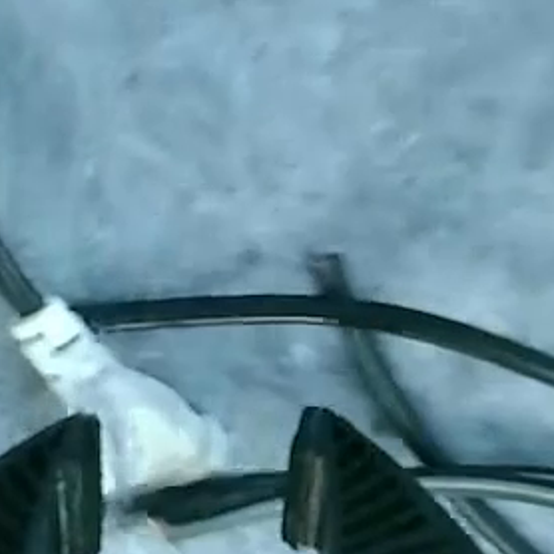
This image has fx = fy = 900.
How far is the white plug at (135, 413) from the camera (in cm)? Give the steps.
Physical span ≈ 3.4 cm
Edges: (75, 314), (177, 483)
Apparent span = √((177 − 75)² + (483 − 314)²) = 197 px
Depth = focal length × physical span / apparent span = 900 × 3.4 / 197 = 15.5 cm
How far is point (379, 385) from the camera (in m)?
0.14
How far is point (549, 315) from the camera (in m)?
0.14
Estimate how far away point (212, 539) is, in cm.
16.2
